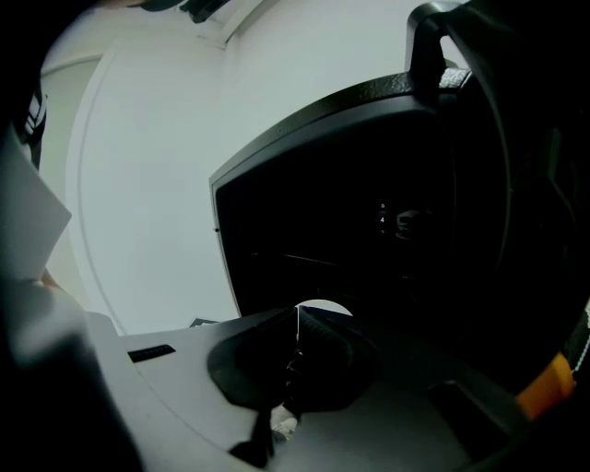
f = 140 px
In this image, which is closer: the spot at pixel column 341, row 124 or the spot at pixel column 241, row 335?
the spot at pixel column 241, row 335
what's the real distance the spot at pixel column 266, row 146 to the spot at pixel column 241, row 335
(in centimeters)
16.7 cm
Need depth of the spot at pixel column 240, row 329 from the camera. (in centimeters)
6.4 cm
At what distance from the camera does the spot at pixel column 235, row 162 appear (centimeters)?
18.1 cm
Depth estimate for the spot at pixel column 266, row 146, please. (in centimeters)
13.5 cm
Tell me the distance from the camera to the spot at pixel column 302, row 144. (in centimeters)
11.0 cm
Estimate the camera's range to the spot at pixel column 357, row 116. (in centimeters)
7.5 cm
